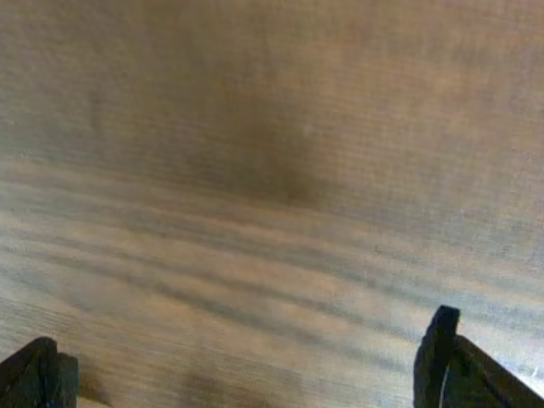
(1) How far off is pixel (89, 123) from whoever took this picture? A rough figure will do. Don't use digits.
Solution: thirteen centimetres
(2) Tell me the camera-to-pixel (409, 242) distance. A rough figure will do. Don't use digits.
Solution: fourteen centimetres
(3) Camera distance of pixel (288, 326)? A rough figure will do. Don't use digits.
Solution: fourteen centimetres
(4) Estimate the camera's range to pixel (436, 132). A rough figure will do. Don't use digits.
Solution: thirteen centimetres
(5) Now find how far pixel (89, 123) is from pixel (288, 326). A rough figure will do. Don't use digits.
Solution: eight centimetres
